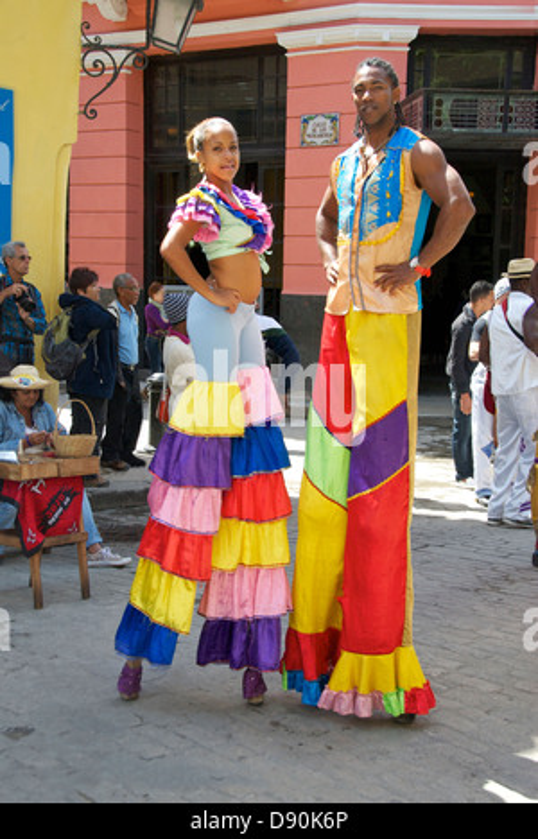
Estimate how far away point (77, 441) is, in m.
5.07
